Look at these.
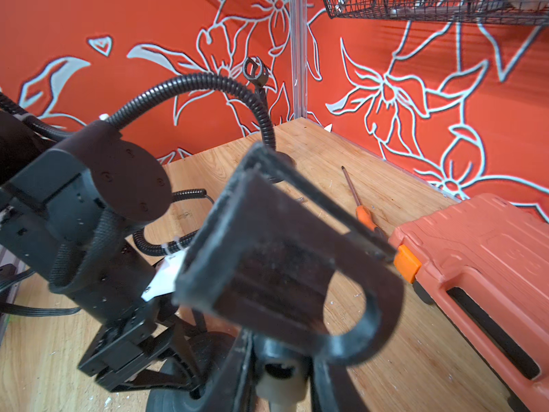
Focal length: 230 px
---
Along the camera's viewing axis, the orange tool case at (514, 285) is 243 mm out.
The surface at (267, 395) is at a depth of 63 mm.
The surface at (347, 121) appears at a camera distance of 639 mm.
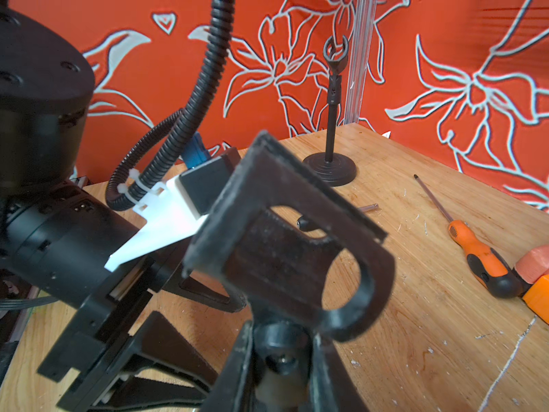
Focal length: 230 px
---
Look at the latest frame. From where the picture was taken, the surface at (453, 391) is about 196 mm away.
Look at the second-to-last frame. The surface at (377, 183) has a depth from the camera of 481 mm.
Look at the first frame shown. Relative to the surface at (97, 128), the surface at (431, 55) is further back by 250 mm.
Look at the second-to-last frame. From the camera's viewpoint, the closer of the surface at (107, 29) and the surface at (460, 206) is the surface at (460, 206).
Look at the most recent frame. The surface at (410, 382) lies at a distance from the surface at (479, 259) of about 162 mm.
